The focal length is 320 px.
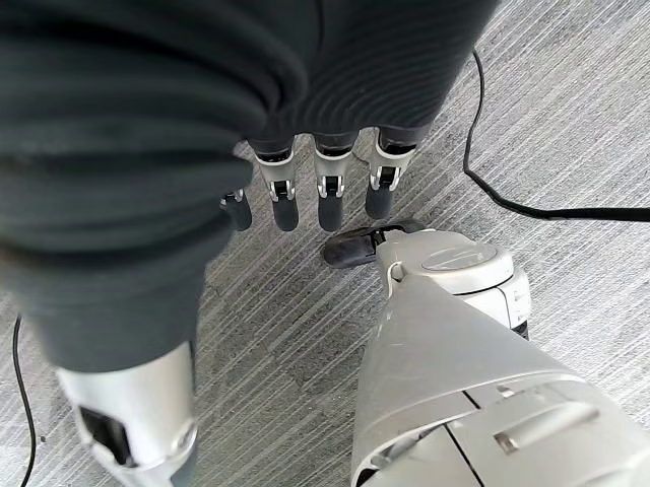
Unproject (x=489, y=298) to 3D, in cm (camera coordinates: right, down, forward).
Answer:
(13.9, 3.0, 25.0)

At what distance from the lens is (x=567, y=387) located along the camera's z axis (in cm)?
12.9

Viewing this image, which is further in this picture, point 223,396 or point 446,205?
point 223,396

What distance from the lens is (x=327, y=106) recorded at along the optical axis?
85mm

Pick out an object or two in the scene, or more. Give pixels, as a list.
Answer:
- grey striped floor [570, 112]

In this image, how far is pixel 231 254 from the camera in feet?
2.248

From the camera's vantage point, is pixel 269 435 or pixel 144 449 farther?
pixel 269 435

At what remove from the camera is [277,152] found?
13.6cm

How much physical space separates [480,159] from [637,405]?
536 millimetres

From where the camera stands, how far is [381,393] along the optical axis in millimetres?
165

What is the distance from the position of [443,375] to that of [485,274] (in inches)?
5.33

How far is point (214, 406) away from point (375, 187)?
754 millimetres

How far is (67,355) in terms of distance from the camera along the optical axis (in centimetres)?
5.1

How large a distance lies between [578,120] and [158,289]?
0.702 m

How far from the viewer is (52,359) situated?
5.2cm

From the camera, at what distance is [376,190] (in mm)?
185

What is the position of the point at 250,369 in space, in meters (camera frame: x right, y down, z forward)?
(-0.136, 0.248, 0.728)

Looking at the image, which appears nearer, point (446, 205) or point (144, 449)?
point (144, 449)
